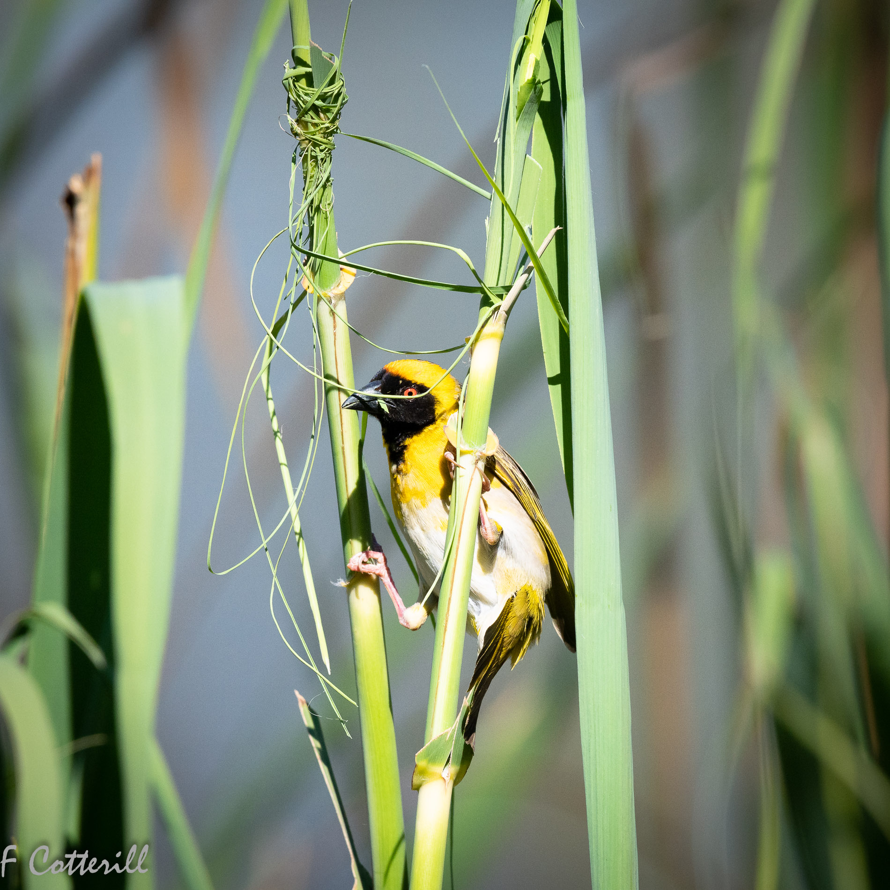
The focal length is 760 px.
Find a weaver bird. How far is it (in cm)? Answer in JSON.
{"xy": [500, 537], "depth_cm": 21.2}
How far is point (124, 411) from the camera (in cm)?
14.6
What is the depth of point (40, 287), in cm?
26.3
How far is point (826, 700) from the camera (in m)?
0.239
